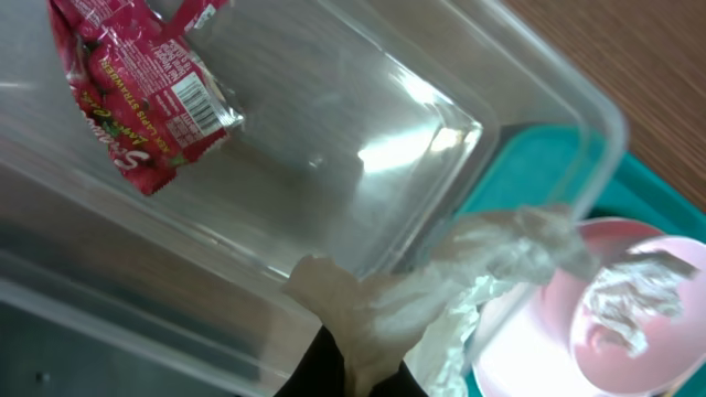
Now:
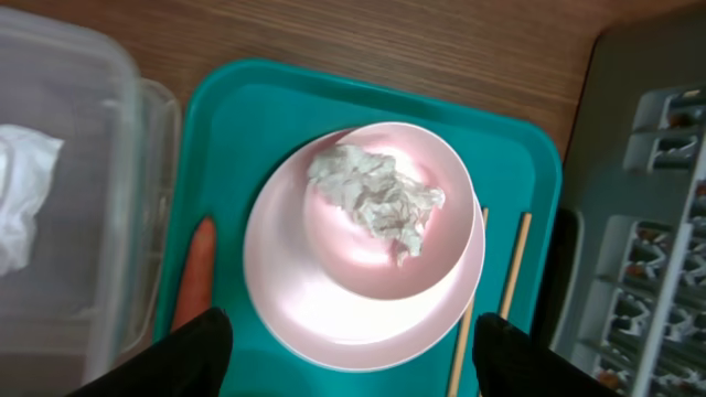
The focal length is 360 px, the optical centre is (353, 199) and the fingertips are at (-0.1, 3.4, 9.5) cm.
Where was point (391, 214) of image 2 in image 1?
[616, 305]
